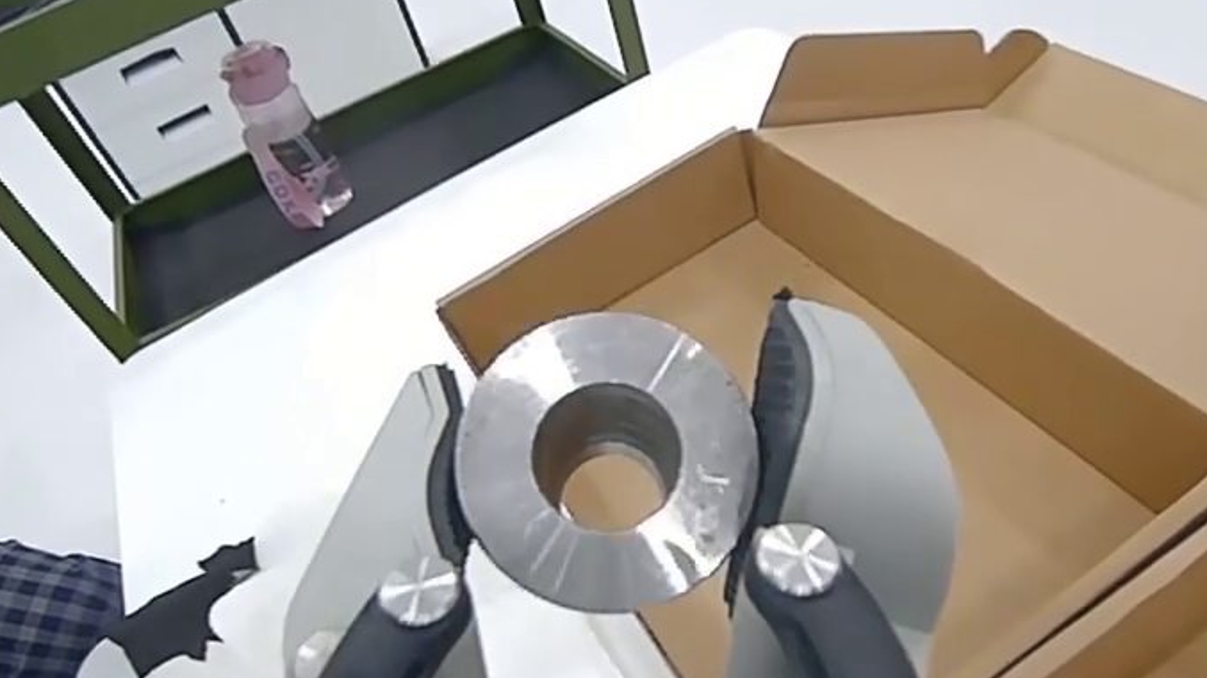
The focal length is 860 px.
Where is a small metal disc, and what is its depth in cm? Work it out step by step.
Pixel: (687, 404)
Edge pixels: (457, 463), (756, 463)
Span in pixels = 756 - 457 = 299 px
Physical span ≈ 3.9 cm
Depth = focal length * physical span / span in pixels = 860 * 3.9 / 299 = 11.2 cm
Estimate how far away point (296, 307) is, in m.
0.620
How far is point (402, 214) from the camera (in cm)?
66.4
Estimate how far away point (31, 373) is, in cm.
174.5
